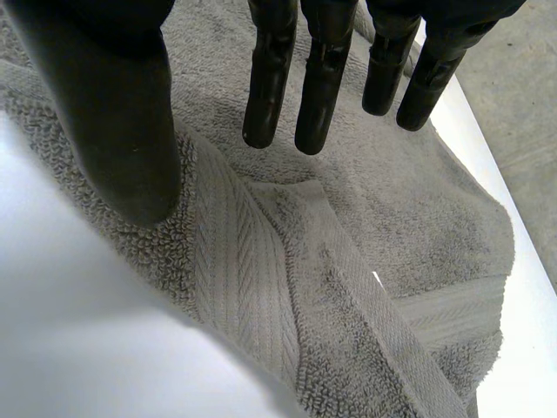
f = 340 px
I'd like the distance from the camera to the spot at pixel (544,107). 572 mm
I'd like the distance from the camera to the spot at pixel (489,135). 632 mm
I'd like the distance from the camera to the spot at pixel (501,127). 618 mm
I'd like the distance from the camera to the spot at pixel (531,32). 604 mm
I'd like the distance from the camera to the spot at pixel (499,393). 279 mm
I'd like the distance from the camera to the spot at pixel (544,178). 558 mm
